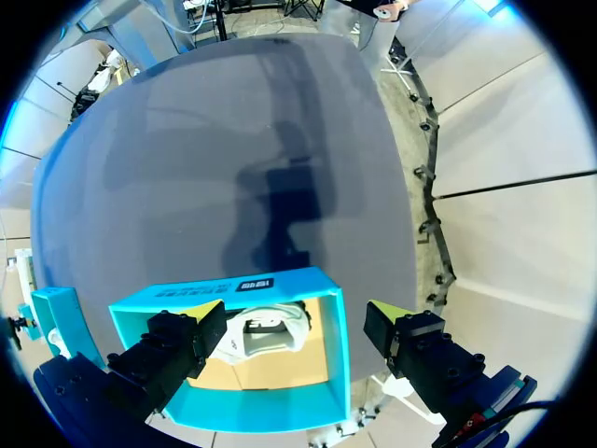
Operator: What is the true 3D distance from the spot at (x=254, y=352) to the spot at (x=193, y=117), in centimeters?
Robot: 47.5 cm.
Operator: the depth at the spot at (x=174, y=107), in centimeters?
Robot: 33.6 cm.
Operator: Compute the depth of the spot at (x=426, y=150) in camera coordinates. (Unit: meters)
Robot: 1.246 m.
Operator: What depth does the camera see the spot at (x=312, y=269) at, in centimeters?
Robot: 34.0 cm.
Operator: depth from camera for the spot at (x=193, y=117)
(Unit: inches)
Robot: 13.5 in.
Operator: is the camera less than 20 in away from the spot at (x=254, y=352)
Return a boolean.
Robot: True
